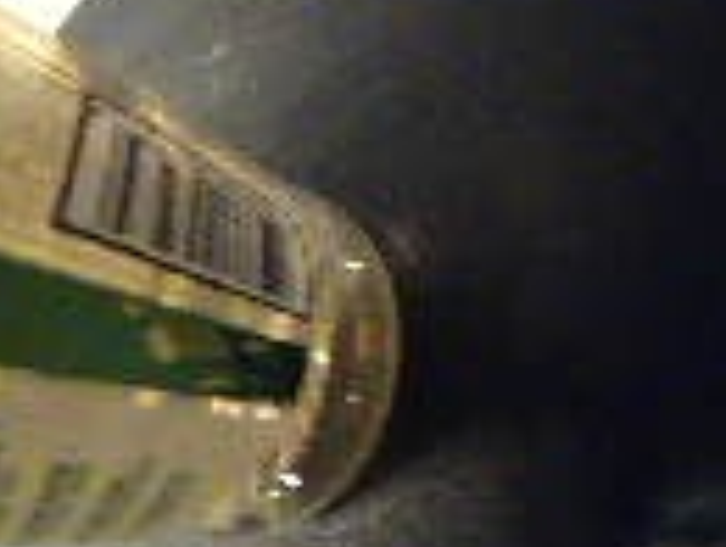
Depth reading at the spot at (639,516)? 53 millimeters
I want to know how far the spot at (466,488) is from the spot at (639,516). 29 millimeters
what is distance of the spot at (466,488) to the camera 68 millimeters
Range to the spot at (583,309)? 68 millimeters
